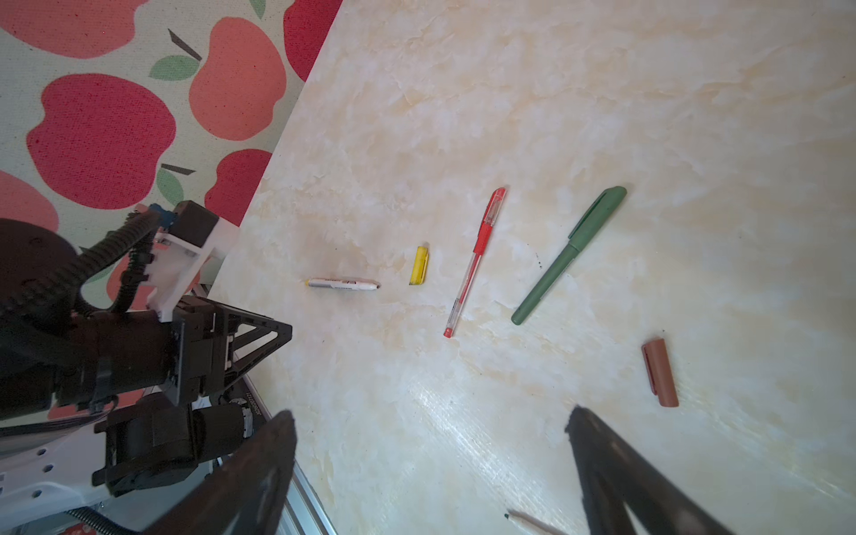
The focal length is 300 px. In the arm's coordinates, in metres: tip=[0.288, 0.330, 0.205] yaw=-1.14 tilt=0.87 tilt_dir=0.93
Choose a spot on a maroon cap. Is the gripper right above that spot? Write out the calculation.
Maroon cap: at (660, 372)
Where the gripper would land: (542, 379)
Error right in the picture ≈ 0.082 m
Error up in the picture ≈ 0.009 m
Picture right, in the arm's axes = (cos(yaw), sin(yaw)) = (cos(-1.14), sin(-1.14)) = (0.418, -0.909)
Picture up, in the arm's axes = (-sin(yaw), cos(yaw)) = (0.909, 0.418)
Move = error right × picture right + error up × picture up = 0.082 × (0.418, -0.909) + 0.009 × (0.909, 0.418) = (0.042, -0.071) m
New position = tip + move = (0.288, 0.330) + (0.042, -0.071) = (0.330, 0.259) m
Length of the move = √(0.042² + (-0.071)²) = 0.082 m
Lined up (within 0.02 m)? 0.082 ≥ 0.02, so no
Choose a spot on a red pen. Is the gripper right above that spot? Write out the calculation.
Red pen: at (475, 261)
Where the gripper would land: (542, 379)
Error right in the picture ≈ -0.056 m
Error up in the picture ≈ 0.104 m
Picture right, in the arm's axes = (cos(yaw), sin(yaw)) = (cos(-1.14), sin(-1.14)) = (0.418, -0.909)
Picture up, in the arm's axes = (-sin(yaw), cos(yaw)) = (0.909, 0.418)
Move = error right × picture right + error up × picture up = -0.056 × (0.418, -0.909) + 0.104 × (0.909, 0.418) = (0.071, 0.094) m
New position = tip + move = (0.288, 0.330) + (0.071, 0.094) = (0.359, 0.424) m
Length of the move = √(0.071² + 0.094²) = 0.118 m
Lined up (within 0.02 m)? 0.118 ≥ 0.02, so no
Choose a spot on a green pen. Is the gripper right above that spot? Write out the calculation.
Green pen: at (567, 257)
Where the gripper would land: (542, 379)
Error right in the picture ≈ 0.030 m
Error up in the picture ≈ 0.095 m
Picture right, in the arm's axes = (cos(yaw), sin(yaw)) = (cos(-1.14), sin(-1.14)) = (0.418, -0.909)
Picture up, in the arm's axes = (-sin(yaw), cos(yaw)) = (0.909, 0.418)
Move = error right × picture right + error up × picture up = 0.030 × (0.418, -0.909) + 0.095 × (0.909, 0.418) = (0.099, 0.012) m
New position = tip + move = (0.288, 0.330) + (0.099, 0.012) = (0.387, 0.342) m
Length of the move = √(0.099² + 0.012²) = 0.100 m
Lined up (within 0.02 m)? 0.100 ≥ 0.02, so no
